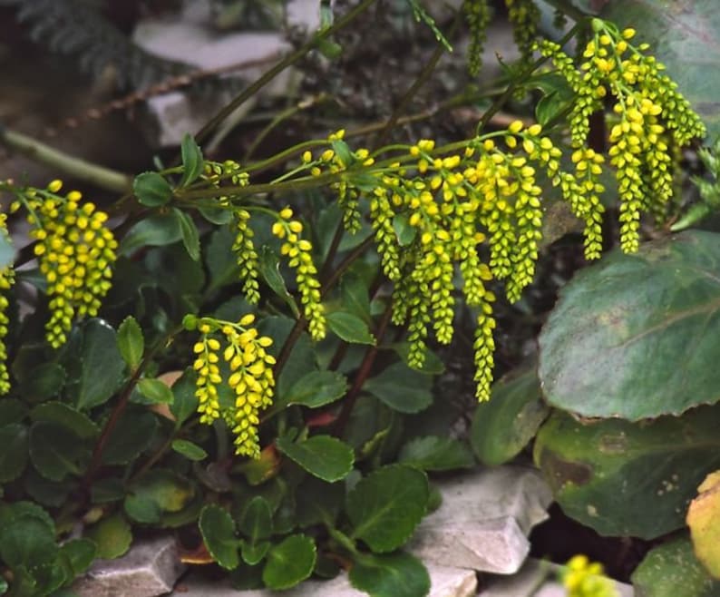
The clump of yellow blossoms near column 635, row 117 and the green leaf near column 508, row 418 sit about 18 cm from each other.
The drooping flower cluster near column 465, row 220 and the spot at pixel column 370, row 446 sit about 16 cm from each other.
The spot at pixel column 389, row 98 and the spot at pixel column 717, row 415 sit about 32 cm from each other.
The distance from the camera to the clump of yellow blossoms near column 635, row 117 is 66 cm.
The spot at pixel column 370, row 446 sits 79 cm from the camera.
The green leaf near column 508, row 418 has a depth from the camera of 78 cm.
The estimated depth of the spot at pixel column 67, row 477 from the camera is 77 cm.
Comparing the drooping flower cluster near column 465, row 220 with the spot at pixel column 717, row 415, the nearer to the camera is the drooping flower cluster near column 465, row 220.
